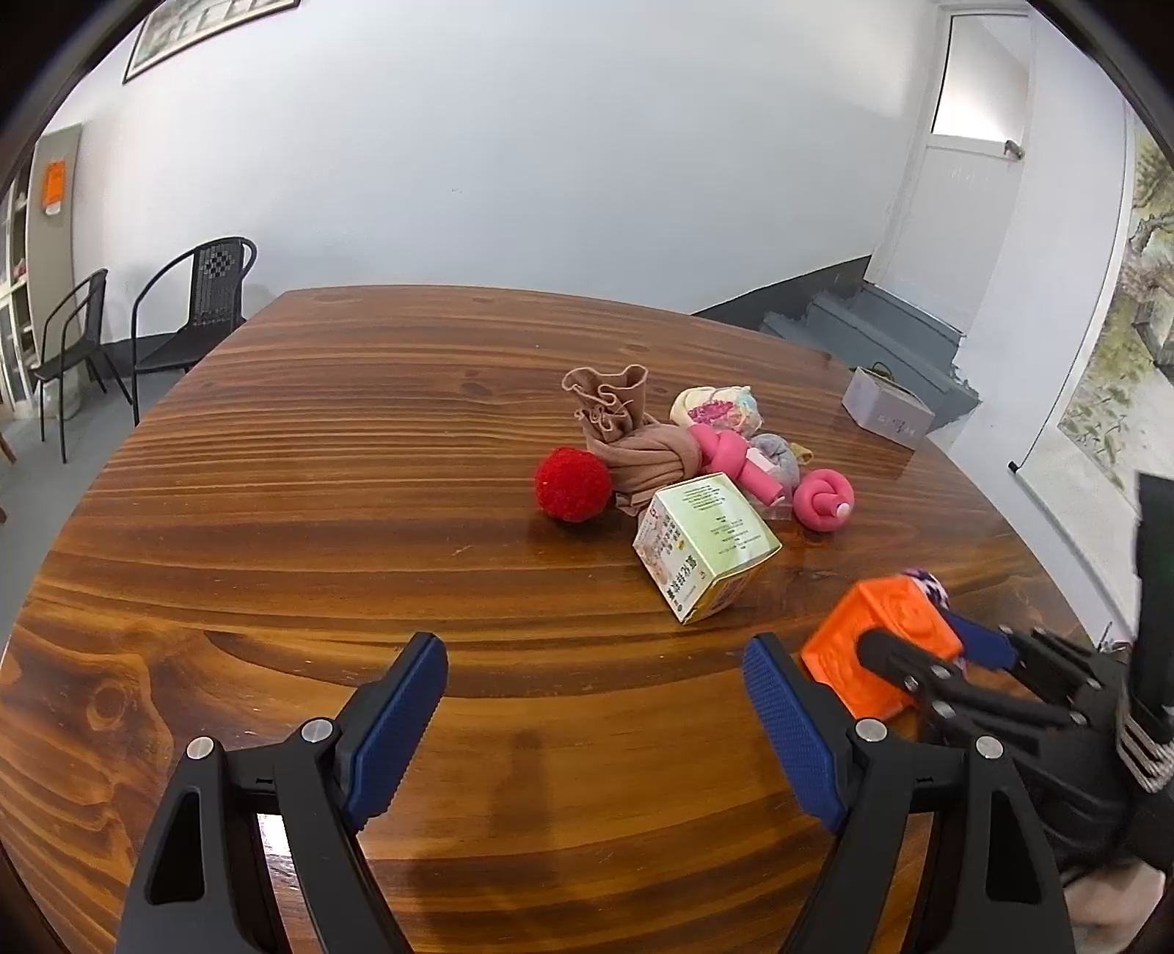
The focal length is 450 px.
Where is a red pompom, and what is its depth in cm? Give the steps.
Location: (572, 485)
Endpoints: (534, 485), (613, 485)
Size in the image = 613 − 534 = 79 px
Actual size ≈ 4.2 cm
Distance from the camera = focal length × actual size / size in the image = 450 × 4.2 / 79 = 23.9 cm
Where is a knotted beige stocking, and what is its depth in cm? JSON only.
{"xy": [638, 448], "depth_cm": 24.6}
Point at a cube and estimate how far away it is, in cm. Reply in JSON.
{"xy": [847, 636], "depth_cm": 17.5}
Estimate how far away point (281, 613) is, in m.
0.165
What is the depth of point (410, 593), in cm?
19.3
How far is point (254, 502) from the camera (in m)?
0.208
